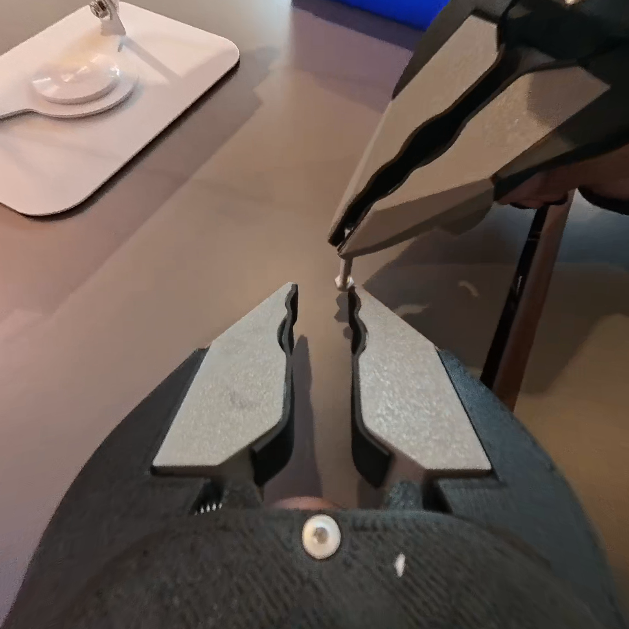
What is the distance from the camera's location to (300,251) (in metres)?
0.202

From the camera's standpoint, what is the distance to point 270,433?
2.75 inches

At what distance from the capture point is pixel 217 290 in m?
0.189

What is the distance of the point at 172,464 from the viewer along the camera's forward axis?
6.5 cm

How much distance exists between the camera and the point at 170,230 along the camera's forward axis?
8.15 inches

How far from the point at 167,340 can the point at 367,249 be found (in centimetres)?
11.9

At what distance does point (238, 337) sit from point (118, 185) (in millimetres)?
190

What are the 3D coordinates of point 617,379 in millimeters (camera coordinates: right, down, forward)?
(166, 36, 168)

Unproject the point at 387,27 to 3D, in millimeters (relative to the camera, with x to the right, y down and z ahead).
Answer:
(72, -279, 308)

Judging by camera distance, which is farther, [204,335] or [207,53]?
[207,53]

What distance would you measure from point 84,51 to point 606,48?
1.174ft

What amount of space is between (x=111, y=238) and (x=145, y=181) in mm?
50

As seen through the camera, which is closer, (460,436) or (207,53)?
(460,436)

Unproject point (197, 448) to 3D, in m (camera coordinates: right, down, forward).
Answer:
(-0.025, 0.028, 0.067)

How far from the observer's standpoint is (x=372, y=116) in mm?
255

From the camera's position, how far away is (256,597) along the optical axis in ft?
0.143

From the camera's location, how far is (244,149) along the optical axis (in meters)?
0.238

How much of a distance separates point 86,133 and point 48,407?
196mm

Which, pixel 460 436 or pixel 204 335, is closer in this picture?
pixel 460 436

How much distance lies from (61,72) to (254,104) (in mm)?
147

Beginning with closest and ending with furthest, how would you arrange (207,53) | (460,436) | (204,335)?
(460,436)
(204,335)
(207,53)

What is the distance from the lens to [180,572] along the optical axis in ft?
0.152

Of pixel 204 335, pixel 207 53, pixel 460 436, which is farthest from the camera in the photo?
pixel 207 53
